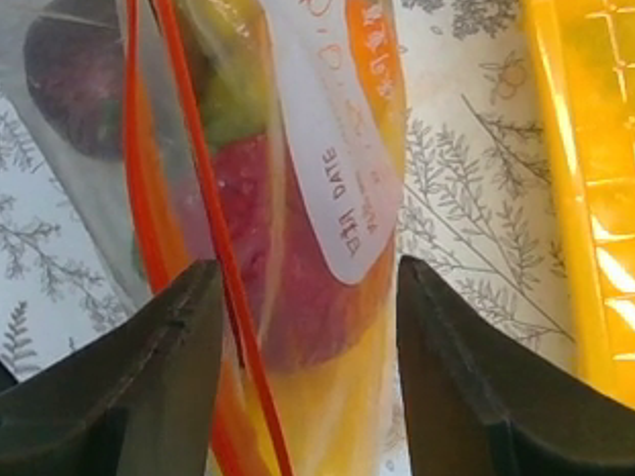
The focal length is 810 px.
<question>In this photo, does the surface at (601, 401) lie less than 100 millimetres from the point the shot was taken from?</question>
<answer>yes</answer>
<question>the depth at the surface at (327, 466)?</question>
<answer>Looking through the camera, the surface at (327, 466) is about 217 millimetres away.</answer>
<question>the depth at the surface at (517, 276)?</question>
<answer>The surface at (517, 276) has a depth from the camera of 369 millimetres.</answer>
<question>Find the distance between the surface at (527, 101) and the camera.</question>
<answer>From the lens, the surface at (527, 101) is about 362 millimetres away.</answer>
